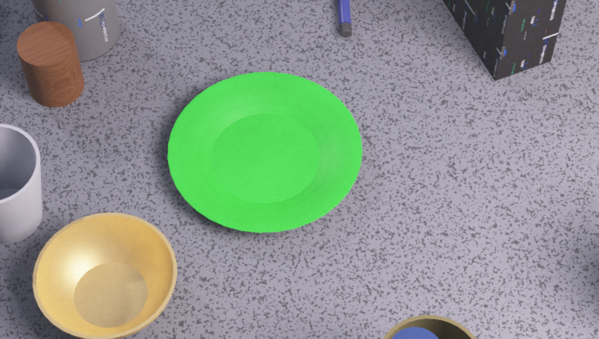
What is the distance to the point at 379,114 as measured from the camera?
1.150m

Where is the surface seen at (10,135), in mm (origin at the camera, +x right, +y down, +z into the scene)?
(-238, -28, 1052)

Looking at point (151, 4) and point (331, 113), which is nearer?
point (331, 113)

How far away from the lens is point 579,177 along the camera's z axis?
111.3cm

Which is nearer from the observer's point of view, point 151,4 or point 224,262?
point 224,262

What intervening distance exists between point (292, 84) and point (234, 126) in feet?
0.215

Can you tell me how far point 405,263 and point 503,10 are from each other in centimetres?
23.4

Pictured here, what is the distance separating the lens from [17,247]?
3.529ft

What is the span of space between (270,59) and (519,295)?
0.323 m

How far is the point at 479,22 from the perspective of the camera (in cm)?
115.6

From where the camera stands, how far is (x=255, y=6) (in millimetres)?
1222

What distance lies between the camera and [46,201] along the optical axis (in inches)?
43.34

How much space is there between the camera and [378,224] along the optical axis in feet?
3.567

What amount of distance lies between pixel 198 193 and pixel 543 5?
0.339 m

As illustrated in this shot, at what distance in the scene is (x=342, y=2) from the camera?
120.9 centimetres

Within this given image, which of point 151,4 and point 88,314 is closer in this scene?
point 88,314

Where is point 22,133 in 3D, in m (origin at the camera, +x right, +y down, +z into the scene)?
(-0.227, -0.030, 1.043)
